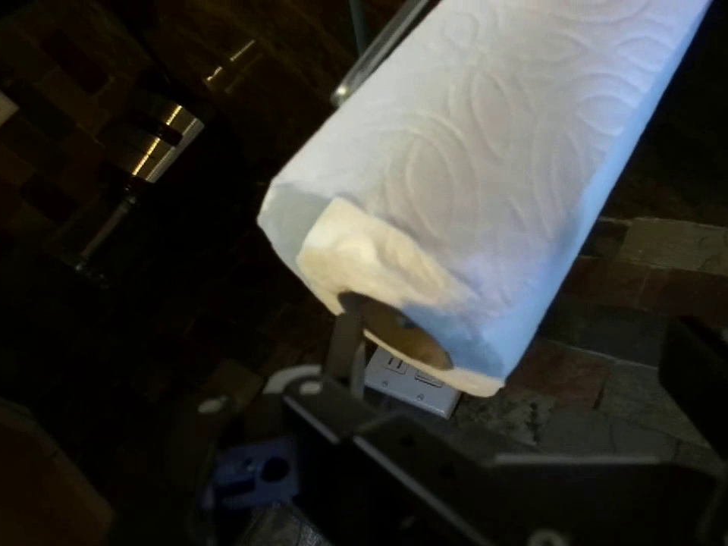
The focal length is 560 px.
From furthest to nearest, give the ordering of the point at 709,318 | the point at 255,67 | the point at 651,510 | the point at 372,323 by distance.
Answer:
the point at 255,67 → the point at 709,318 → the point at 372,323 → the point at 651,510

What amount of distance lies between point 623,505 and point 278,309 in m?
0.705

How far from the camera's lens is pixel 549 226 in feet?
0.444

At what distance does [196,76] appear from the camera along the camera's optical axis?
81.6 centimetres

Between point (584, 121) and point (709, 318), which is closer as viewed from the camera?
point (584, 121)

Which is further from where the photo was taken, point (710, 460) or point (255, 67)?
point (255, 67)

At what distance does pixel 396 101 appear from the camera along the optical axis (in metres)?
0.146

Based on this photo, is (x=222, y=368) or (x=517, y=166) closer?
(x=517, y=166)

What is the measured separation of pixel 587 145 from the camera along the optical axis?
0.474 ft

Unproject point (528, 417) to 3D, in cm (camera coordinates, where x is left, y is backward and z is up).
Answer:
(-14.5, -48.1, -12.8)

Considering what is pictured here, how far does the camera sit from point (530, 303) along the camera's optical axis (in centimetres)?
13.8

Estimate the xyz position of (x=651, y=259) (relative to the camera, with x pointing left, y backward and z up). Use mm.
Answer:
(-268, -501, 12)

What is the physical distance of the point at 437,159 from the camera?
0.437 feet

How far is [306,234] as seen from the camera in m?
0.157

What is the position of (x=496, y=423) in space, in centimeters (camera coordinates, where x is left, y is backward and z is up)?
(-12.0, -49.4, -13.6)

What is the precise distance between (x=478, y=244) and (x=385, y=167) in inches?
1.14

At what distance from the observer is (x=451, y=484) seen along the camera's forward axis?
81 millimetres

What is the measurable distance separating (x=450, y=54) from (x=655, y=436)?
0.380 m

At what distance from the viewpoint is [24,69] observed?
898mm

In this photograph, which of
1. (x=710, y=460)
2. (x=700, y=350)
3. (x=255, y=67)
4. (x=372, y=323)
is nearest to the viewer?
(x=700, y=350)

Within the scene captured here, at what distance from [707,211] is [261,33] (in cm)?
49.5

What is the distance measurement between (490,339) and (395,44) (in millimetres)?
107

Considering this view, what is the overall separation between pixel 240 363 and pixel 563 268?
0.647m
